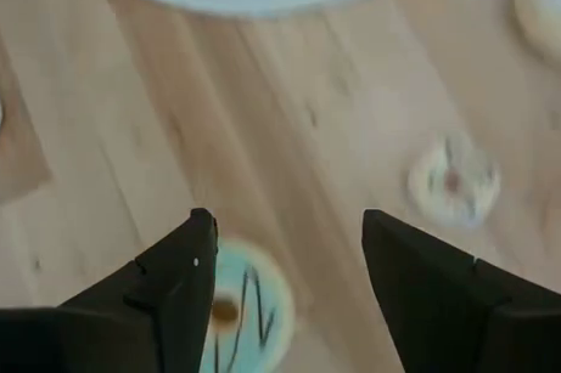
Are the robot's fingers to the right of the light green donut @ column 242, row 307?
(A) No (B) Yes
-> B
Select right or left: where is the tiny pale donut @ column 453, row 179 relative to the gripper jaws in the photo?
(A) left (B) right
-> B
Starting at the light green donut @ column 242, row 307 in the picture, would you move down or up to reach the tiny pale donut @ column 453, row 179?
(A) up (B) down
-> A
